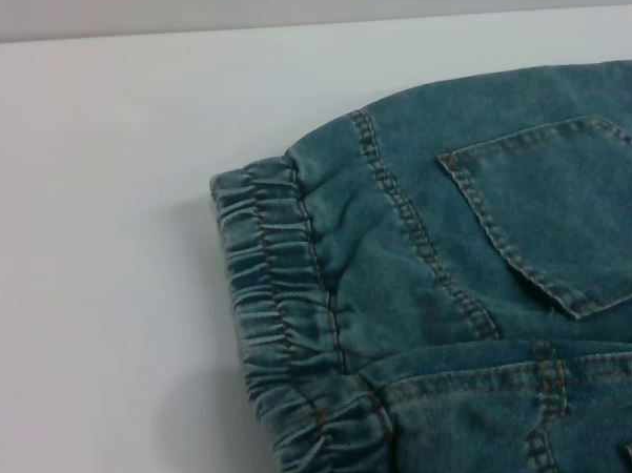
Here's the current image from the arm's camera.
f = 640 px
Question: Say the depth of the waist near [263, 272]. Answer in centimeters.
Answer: ~28.9 cm

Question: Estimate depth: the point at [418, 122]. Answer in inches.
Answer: ~13.9 in

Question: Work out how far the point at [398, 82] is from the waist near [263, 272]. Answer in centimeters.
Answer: ~16.8 cm

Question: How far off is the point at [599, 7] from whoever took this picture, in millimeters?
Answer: ~454 mm

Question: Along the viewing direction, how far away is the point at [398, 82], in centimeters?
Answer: ~39.3 cm

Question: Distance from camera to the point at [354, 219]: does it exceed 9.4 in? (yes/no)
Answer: Yes

